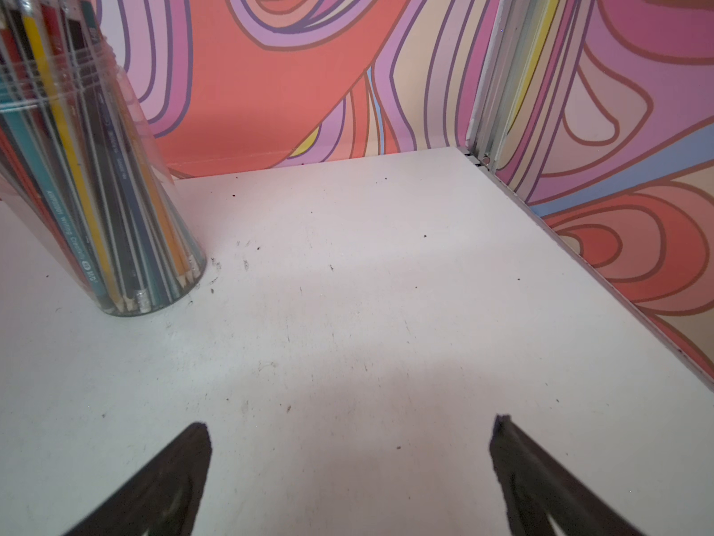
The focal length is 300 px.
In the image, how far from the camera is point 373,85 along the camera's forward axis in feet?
1.238

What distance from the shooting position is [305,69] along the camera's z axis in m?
0.349

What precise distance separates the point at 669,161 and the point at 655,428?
0.641 ft

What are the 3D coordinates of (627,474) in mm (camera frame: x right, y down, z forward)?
(136, 97, 156)

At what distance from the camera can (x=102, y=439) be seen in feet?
0.526

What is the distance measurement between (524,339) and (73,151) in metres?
0.285

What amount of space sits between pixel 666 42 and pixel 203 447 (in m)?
0.380

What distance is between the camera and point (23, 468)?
150 mm

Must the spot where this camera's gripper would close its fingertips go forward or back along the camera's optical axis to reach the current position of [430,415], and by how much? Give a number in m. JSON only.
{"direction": "forward", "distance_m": 0.079}

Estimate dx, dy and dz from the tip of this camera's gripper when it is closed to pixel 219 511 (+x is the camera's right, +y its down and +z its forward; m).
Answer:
(-0.061, 0.058, 0.047)

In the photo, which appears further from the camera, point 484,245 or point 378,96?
point 378,96

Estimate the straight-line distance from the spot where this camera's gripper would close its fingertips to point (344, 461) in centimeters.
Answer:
7.6

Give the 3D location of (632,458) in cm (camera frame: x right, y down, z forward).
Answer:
(14.2, 9.2, 16.1)

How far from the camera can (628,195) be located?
0.279 meters

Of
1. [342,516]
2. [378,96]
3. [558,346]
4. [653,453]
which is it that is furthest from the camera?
[378,96]

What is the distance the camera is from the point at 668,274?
10.19 inches

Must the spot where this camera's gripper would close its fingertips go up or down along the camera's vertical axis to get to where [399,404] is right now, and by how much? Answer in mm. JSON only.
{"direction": "down", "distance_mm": 24}

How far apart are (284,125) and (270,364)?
0.299m

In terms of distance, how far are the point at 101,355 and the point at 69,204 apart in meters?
0.095

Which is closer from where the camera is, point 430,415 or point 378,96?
point 430,415

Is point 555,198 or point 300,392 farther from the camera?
point 555,198

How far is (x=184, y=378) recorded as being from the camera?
18.5 centimetres

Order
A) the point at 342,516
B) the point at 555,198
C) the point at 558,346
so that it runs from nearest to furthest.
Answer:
the point at 342,516 < the point at 558,346 < the point at 555,198

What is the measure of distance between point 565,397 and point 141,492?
20.8 cm

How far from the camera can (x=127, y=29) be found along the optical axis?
29.3 centimetres

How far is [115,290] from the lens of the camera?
0.656 ft

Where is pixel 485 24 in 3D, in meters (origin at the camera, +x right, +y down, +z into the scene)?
(0.152, -0.272, 0.362)
